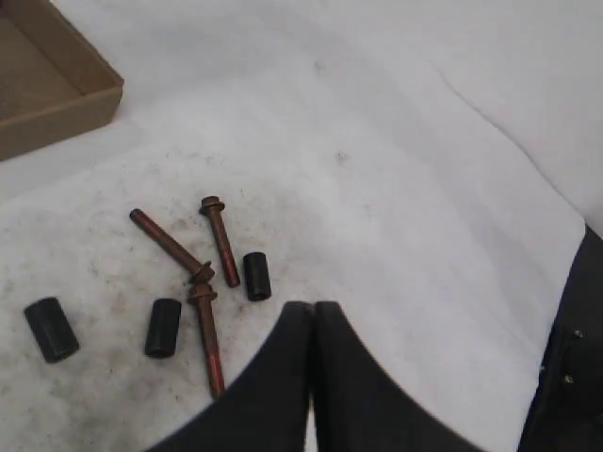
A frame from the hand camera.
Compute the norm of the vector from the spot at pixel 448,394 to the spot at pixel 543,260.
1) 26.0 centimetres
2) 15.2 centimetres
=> 1
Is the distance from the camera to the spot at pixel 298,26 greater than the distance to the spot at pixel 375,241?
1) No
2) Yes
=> 2
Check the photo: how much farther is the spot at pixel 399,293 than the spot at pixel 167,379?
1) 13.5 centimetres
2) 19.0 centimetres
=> 1
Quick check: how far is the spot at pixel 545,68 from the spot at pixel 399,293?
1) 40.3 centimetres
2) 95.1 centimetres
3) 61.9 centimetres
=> 1
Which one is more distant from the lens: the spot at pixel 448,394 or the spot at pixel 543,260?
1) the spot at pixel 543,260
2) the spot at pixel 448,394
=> 1
